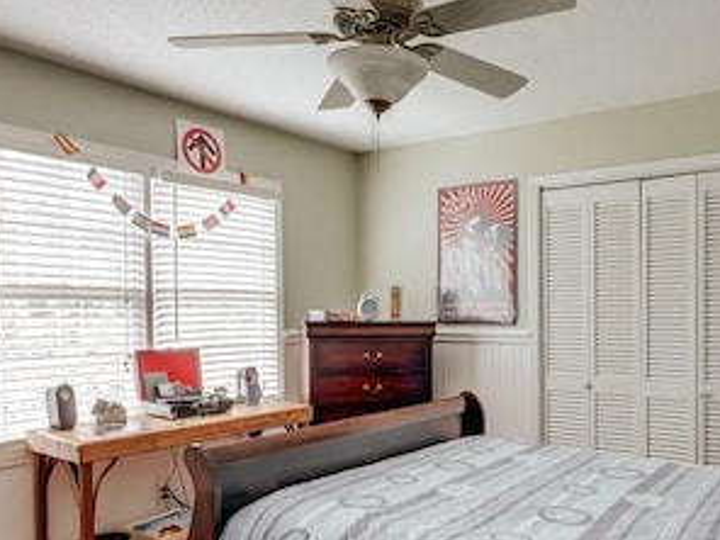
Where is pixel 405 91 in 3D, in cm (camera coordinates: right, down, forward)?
(17, -59, 243)

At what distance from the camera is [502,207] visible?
176 inches

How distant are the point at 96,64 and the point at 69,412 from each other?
1.64m

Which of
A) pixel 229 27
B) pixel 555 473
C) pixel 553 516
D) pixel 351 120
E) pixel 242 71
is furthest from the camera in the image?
pixel 351 120

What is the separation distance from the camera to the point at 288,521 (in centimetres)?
189

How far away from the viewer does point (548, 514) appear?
6.14ft

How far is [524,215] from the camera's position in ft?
14.3

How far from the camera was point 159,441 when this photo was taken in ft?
10.4

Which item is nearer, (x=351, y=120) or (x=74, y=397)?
(x=74, y=397)

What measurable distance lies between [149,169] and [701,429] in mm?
3309

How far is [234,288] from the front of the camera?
4.30 meters

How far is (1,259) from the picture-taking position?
3307mm

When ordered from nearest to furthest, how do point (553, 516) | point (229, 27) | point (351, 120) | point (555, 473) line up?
point (553, 516)
point (555, 473)
point (229, 27)
point (351, 120)

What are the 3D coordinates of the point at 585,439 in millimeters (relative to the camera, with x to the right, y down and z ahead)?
(1389, 1039, 4001)

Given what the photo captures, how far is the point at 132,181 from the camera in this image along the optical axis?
3.85 meters

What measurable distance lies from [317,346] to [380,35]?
2.22 m

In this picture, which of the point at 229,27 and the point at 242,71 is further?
the point at 242,71

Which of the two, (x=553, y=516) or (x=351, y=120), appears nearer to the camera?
(x=553, y=516)

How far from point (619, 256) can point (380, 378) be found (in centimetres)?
161

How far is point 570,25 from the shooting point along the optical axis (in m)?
2.95

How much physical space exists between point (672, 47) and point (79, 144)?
9.23ft

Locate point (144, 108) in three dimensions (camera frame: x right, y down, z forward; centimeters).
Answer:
(-110, -82, 394)

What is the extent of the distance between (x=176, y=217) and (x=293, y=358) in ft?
3.96
